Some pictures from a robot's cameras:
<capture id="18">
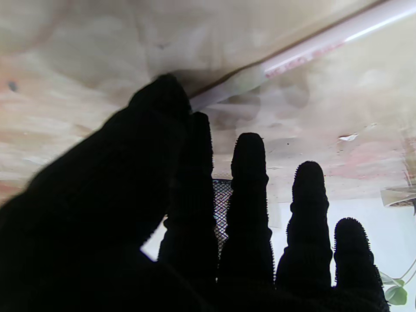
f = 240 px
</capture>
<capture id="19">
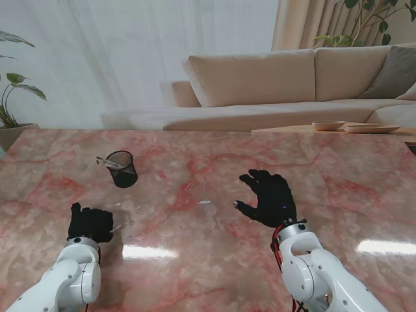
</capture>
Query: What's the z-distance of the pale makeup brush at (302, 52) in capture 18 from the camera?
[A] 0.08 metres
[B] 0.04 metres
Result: [A]
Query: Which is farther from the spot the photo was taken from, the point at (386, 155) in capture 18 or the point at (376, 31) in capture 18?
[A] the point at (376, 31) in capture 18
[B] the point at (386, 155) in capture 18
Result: [B]
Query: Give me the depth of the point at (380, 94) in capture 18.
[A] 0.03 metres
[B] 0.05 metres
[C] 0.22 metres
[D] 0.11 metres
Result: [D]
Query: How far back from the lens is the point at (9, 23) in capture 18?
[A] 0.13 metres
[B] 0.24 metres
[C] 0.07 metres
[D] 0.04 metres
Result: [C]
